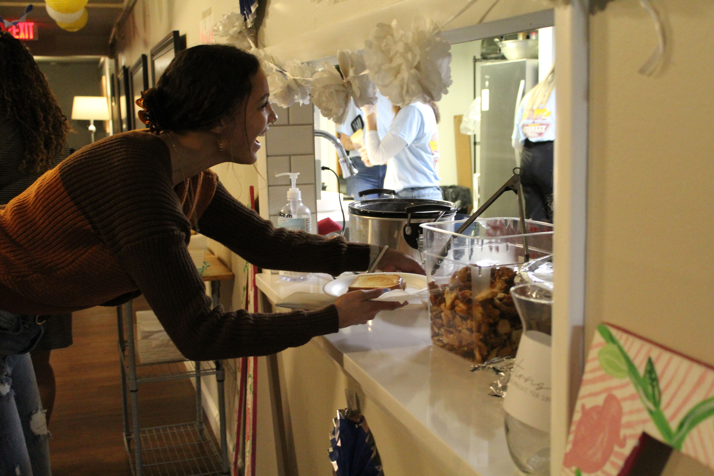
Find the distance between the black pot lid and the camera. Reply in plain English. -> 2.29 m or so.
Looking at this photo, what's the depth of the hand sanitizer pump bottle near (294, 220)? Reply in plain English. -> Approximately 2.32 m.
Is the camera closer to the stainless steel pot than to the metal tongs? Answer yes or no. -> No
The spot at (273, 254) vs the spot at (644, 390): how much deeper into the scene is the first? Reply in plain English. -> Around 0.96 m deeper.
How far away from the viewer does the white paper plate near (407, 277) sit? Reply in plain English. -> I'd say 2.09 m.
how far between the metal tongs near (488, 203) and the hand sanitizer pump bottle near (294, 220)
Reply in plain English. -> Roughly 0.67 m in a straight line.
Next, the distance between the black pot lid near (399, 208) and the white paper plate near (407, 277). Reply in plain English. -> Roughly 0.26 m in a straight line.
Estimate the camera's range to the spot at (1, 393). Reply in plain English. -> Estimated at 2.10 m.
